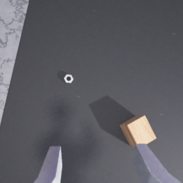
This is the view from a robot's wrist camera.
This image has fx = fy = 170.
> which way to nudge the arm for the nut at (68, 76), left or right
Left.
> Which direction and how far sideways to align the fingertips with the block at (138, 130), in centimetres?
10.5 cm right.
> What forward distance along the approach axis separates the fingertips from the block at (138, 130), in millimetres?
211 mm.
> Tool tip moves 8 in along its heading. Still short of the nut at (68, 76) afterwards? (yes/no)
Yes.
